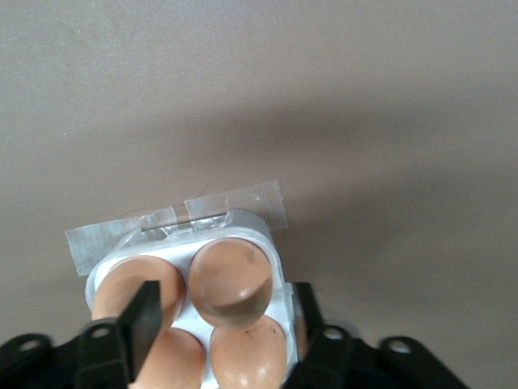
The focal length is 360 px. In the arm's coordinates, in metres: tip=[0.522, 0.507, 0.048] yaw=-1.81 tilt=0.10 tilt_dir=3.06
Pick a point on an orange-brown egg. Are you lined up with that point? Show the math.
Orange-brown egg: at (118, 287)
Where the gripper would land: (229, 299)
Offset right in the picture ~ -0.050 m
Offset up in the picture ~ 0.006 m
Picture right, in the arm's axes = (cos(yaw), sin(yaw)) = (cos(-1.81), sin(-1.81)) = (-0.237, -0.972)
Picture up, in the arm's axes = (-sin(yaw), cos(yaw)) = (0.972, -0.237)
Move = offset right * picture right + offset up * picture up = -0.050 * (-0.237, -0.972) + 0.006 * (0.972, -0.237) = (0.018, 0.047) m
Goal = tip + move = (0.522, 0.507) + (0.018, 0.047) = (0.540, 0.554) m
Distance to move = sqrt(0.018**2 + 0.047**2) = 0.050 m
Lined up (within 0.02 m)? 0.050 >= 0.02, so no
